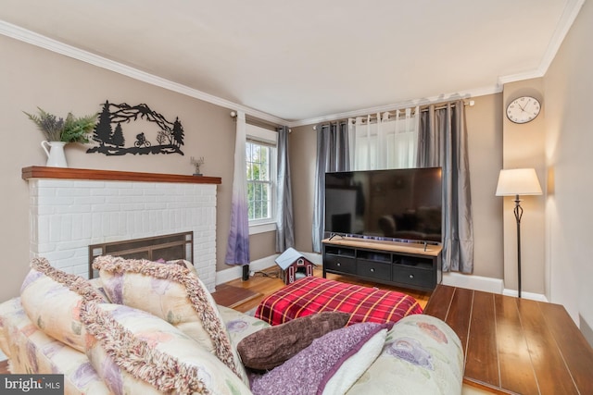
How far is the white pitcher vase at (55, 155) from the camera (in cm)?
215.6
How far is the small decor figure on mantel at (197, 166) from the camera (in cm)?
330.1
